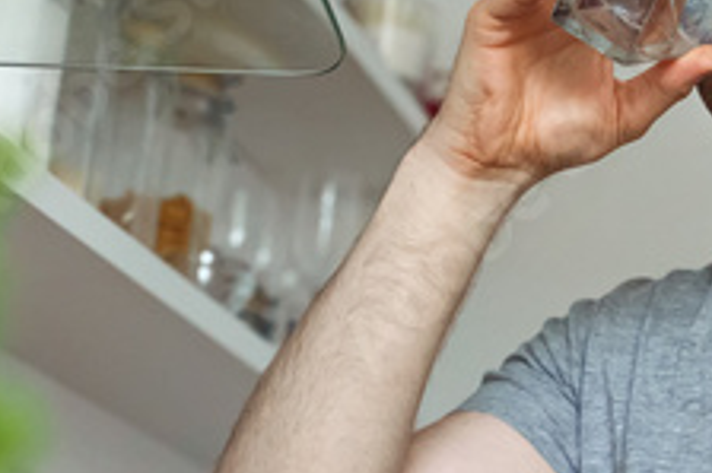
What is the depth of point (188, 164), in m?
1.738
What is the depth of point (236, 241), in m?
1.864
